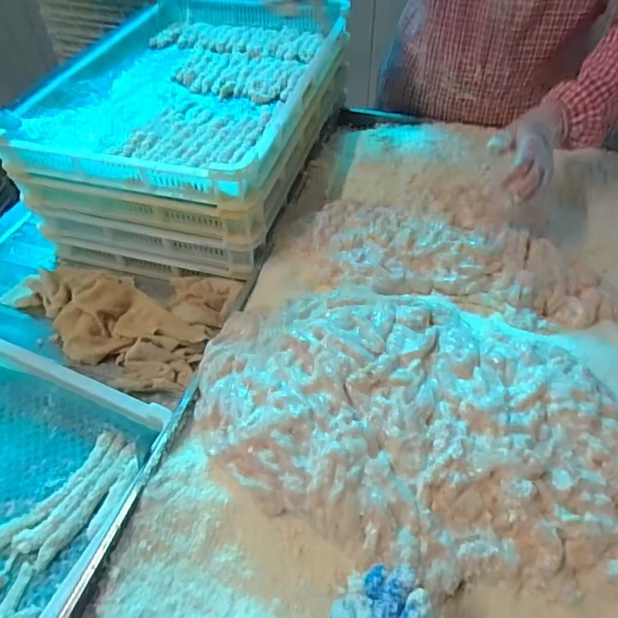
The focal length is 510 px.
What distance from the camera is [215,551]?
0.496 meters

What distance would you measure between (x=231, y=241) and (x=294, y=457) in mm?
334

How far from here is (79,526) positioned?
0.548 metres

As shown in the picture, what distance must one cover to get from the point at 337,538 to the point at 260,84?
0.695 meters

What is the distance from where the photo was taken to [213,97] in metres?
0.826

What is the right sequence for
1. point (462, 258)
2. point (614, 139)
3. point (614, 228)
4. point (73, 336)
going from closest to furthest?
point (462, 258), point (73, 336), point (614, 228), point (614, 139)

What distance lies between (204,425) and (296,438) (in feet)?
0.382

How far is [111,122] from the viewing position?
30.30 inches

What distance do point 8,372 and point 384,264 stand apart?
0.528 metres

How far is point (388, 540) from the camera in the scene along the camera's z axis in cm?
44.6

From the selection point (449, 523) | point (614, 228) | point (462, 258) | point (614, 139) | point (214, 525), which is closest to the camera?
point (449, 523)

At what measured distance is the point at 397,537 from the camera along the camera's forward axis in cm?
44.7

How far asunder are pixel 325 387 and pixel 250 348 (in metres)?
0.108

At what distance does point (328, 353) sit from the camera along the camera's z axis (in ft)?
1.738

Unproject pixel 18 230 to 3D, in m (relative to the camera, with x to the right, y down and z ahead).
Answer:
(-0.528, -0.143, 0.909)

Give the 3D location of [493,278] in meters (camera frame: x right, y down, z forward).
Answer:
(0.235, -0.039, 0.646)

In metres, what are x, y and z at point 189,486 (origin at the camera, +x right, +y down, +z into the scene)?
(-0.123, 0.183, 0.523)

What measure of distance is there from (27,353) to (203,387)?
0.281m

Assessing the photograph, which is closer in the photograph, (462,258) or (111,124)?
(462,258)

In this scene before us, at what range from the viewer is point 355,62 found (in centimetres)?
200.2

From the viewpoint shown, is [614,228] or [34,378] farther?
[614,228]

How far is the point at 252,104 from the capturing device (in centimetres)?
80.3

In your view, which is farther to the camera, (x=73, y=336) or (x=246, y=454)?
(x=73, y=336)
